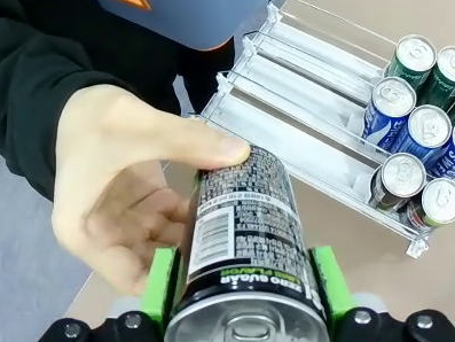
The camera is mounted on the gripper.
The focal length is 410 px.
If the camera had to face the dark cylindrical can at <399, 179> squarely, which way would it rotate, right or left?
right
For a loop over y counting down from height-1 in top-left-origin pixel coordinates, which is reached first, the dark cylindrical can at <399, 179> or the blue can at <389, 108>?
the dark cylindrical can
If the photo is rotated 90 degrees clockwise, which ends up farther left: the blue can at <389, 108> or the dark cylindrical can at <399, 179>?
the dark cylindrical can
